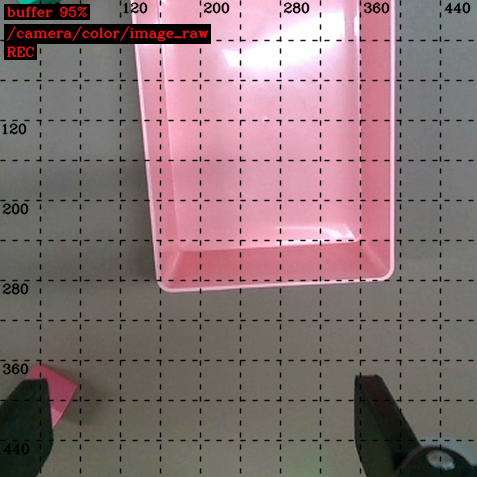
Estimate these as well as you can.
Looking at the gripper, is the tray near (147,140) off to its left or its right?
left
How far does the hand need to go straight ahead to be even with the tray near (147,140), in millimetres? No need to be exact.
356 mm
